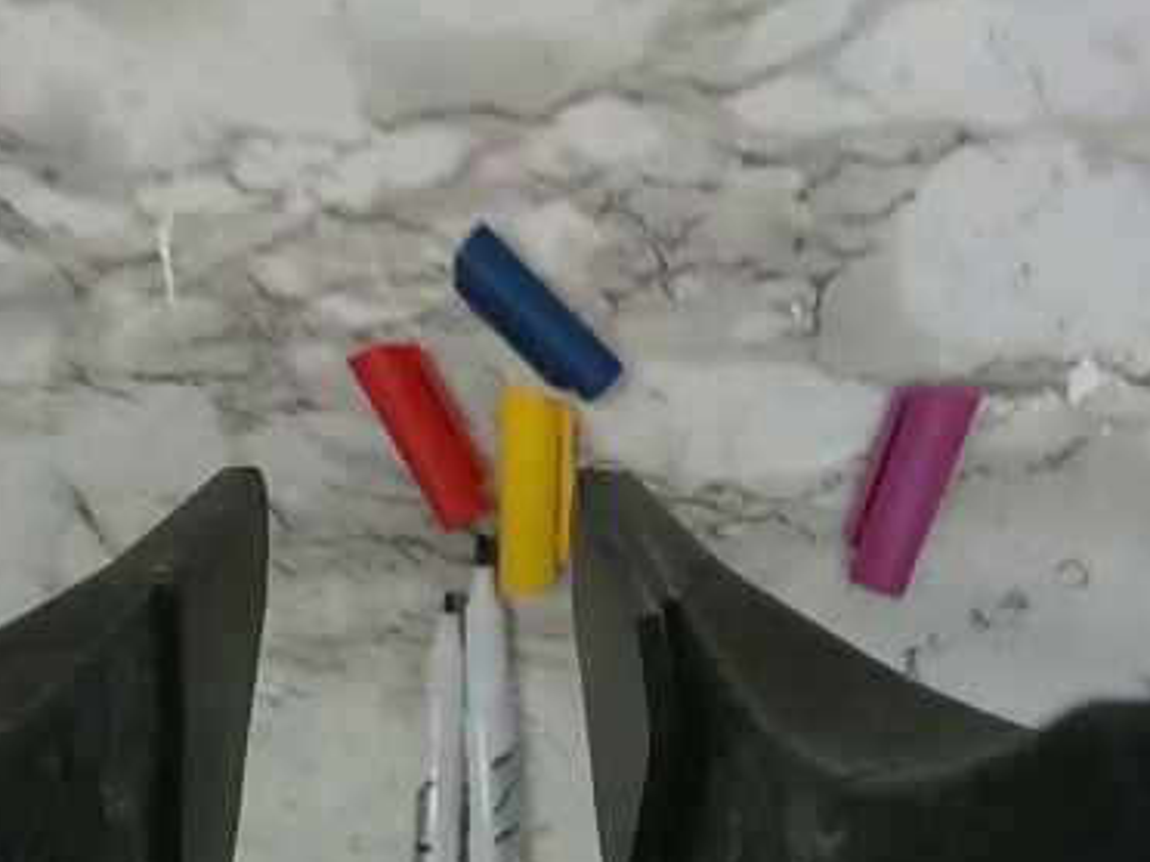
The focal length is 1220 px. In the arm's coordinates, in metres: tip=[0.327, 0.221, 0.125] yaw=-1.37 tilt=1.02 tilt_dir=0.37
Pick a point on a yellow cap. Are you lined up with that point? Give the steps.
Yellow cap: at (536, 427)
Spot straight below the gripper: (556, 489)
Error right in the picture: about -0.004 m
Error up in the picture: about 0.012 m
Picture right, in the arm's axes = (cos(yaw), sin(yaw)) = (cos(-1.37), sin(-1.37)) = (0.199, -0.980)
Picture up, in the arm's axes = (-sin(yaw), cos(yaw)) = (0.980, 0.199)
Move = error right * picture right + error up * picture up = -0.004 * (0.199, -0.980) + 0.012 * (0.980, 0.199) = (0.011, 0.006) m
New position = tip + move = (0.327, 0.221) + (0.011, 0.006) = (0.338, 0.227) m
Length of the move = sqrt(0.011^2 + 0.006^2) = 0.013 m
Lined up (within 0.02 m)? 0.013 < 0.02, so yes
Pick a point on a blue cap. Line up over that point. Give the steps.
Blue cap: at (502, 288)
Spot straight below the gripper: (556, 489)
Error right in the picture: about -0.010 m
Error up in the picture: about 0.040 m
Picture right, in the arm's axes = (cos(yaw), sin(yaw)) = (cos(-1.37), sin(-1.37)) = (0.199, -0.980)
Picture up, in the arm's axes = (-sin(yaw), cos(yaw)) = (0.980, 0.199)
Move = error right * picture right + error up * picture up = -0.010 * (0.199, -0.980) + 0.040 * (0.980, 0.199) = (0.037, 0.018) m
New position = tip + move = (0.327, 0.221) + (0.037, 0.018) = (0.364, 0.239) m
Length of the move = sqrt(0.037^2 + 0.018^2) = 0.041 m
Lined up to begin with (within 0.02 m)? 0.041 >= 0.02, so no
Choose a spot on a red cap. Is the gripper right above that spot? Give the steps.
Red cap: at (397, 375)
Spot straight below the gripper: (556, 489)
Error right in the picture: about -0.033 m
Error up in the picture: about 0.023 m
Picture right, in the arm's axes = (cos(yaw), sin(yaw)) = (cos(-1.37), sin(-1.37)) = (0.199, -0.980)
Picture up, in the arm's axes = (-sin(yaw), cos(yaw)) = (0.980, 0.199)
Move = error right * picture right + error up * picture up = -0.033 * (0.199, -0.980) + 0.023 * (0.980, 0.199) = (0.016, 0.037) m
New position = tip + move = (0.327, 0.221) + (0.016, 0.037) = (0.343, 0.258) m
Length of the move = sqrt(0.016^2 + 0.037^2) = 0.040 m
Lined up (within 0.02 m)? 0.040 >= 0.02, so no
